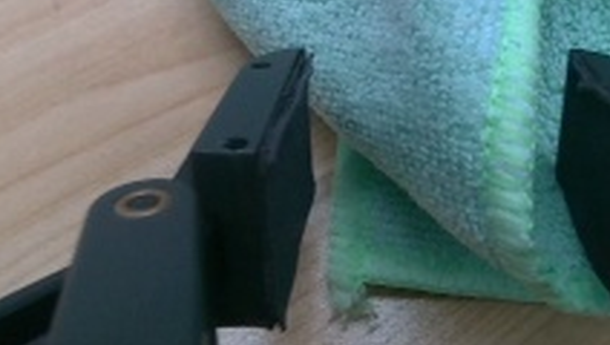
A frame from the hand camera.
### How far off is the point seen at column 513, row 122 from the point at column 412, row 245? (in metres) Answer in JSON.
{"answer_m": 0.045}

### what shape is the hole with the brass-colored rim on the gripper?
it's round, though it looks oval from this angle.

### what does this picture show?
a folded green cloth with a bright stitched edge lies on a light wood surface, with the black gripper's fingers on either side of the view.

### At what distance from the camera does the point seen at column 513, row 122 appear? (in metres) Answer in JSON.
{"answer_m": 0.077}

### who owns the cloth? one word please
unknown

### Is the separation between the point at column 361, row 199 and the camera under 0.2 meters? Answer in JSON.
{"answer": true}

